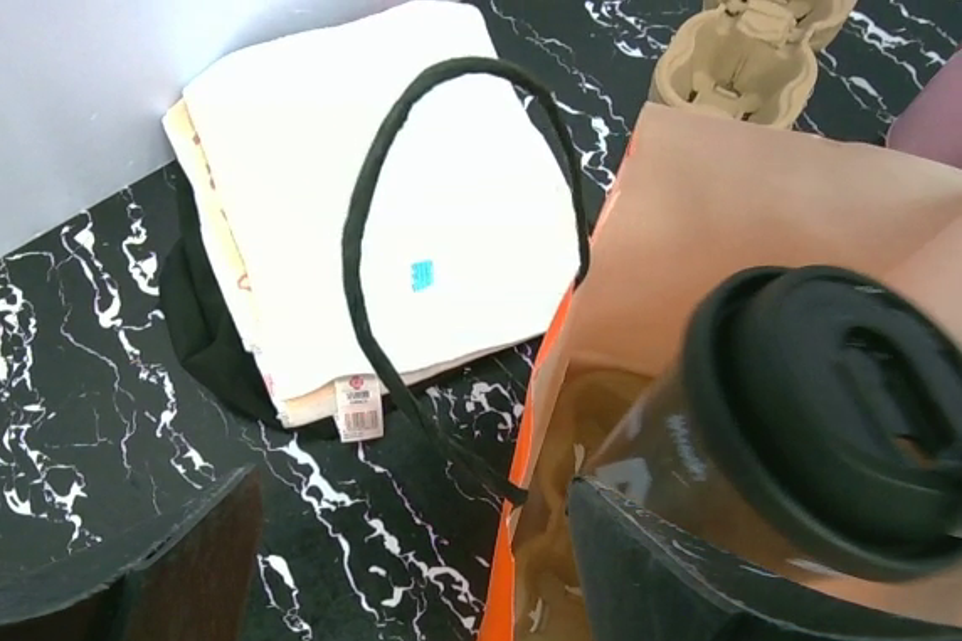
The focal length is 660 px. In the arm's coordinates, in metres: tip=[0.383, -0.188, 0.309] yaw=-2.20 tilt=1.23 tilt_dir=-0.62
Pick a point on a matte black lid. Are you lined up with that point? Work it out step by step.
Matte black lid: at (840, 382)
Going straight down, the gripper lands at: (437, 598)
Error right in the picture: about 0.101 m
Error up in the picture: about 0.026 m
Picture right, in the arm's axes = (cos(yaw), sin(yaw)) = (cos(-2.20), sin(-2.20)) = (-0.589, -0.808)
Picture up, in the arm's axes = (-sin(yaw), cos(yaw)) = (0.808, -0.589)
Move = error right * picture right + error up * picture up = 0.101 * (-0.589, -0.808) + 0.026 * (0.808, -0.589) = (-0.038, -0.097) m
Goal = tip + move = (0.383, -0.188) + (-0.038, -0.097) = (0.345, -0.285) m
Length of the move = sqrt((-0.038)^2 + (-0.097)^2) = 0.104 m
Lined up (within 0.02 m)? 0.104 >= 0.02, so no
